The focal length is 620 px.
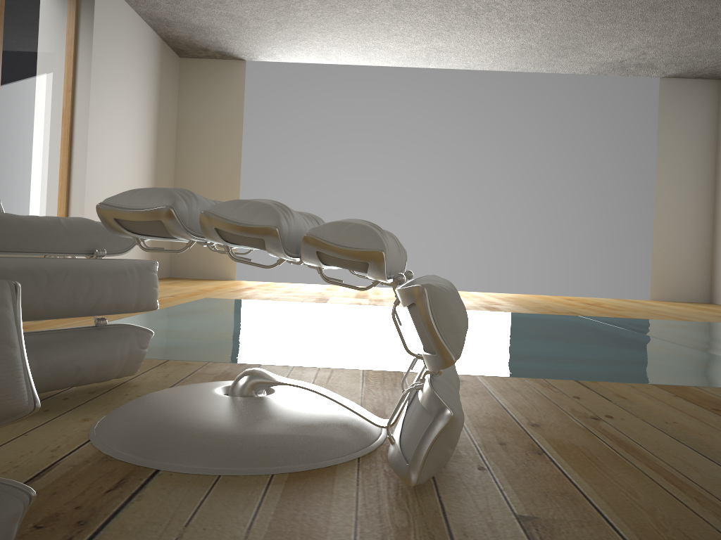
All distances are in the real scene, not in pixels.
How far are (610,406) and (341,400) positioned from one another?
0.73 meters

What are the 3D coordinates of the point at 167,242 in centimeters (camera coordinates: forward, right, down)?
(683, -211, -10)

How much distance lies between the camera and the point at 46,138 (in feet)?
14.8

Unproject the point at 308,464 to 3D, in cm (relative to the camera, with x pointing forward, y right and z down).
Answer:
(98, -8, 33)

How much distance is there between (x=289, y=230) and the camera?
38.6 inches

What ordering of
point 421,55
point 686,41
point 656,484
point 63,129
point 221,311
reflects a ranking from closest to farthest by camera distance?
point 656,484, point 221,311, point 63,129, point 686,41, point 421,55

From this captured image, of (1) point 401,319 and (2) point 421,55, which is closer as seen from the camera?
(1) point 401,319

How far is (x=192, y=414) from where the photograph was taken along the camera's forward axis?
1060mm

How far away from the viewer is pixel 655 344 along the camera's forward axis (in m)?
2.79

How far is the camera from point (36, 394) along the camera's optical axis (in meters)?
0.53

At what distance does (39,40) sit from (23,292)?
3.88m

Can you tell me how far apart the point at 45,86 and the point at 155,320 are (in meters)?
2.57

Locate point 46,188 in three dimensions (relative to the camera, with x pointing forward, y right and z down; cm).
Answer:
(454, -228, -46)

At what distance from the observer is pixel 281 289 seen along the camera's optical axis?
224 inches

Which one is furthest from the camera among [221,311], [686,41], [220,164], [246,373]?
[220,164]

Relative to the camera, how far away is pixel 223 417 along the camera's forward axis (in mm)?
1049

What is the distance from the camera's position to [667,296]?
6819mm

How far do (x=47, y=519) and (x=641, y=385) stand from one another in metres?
1.59

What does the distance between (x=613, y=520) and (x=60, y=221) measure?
123 centimetres

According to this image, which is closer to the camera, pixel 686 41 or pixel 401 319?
pixel 401 319

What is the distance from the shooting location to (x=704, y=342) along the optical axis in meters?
2.97

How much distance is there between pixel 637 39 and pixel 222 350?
5.27 meters

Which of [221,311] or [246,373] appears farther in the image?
[221,311]
